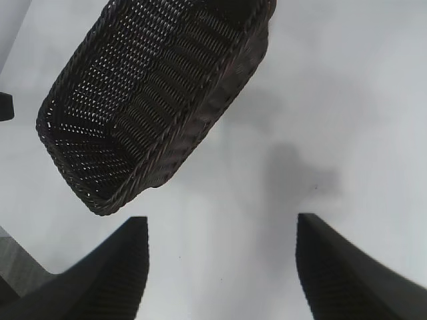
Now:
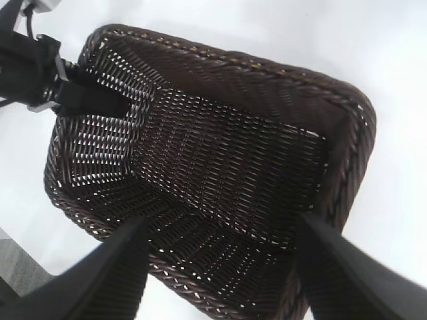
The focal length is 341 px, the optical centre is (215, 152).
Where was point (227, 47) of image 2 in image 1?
hidden
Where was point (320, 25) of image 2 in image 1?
[327, 27]
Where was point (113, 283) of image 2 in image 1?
on the gripper
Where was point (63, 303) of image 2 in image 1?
on the gripper
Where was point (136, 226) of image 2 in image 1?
on the gripper
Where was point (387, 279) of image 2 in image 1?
on the gripper
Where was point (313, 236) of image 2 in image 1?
on the gripper
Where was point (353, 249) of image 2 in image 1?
on the gripper
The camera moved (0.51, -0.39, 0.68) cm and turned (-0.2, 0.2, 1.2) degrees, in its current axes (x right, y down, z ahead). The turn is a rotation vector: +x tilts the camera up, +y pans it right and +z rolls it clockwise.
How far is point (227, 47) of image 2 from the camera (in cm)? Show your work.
In image 1: hidden, so can't triangulate
Estimated depth: about 41.8 cm
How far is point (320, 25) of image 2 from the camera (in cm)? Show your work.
In image 1: (327, 27)
Lens distortion: small
Without the rotation = (327, 27) rotated by (0.2, -0.2, -1.2) degrees = (323, 23)
Parallax in x = 323 - 320 = 3 px, too small to triangulate
Estimated depth: about 37.0 cm
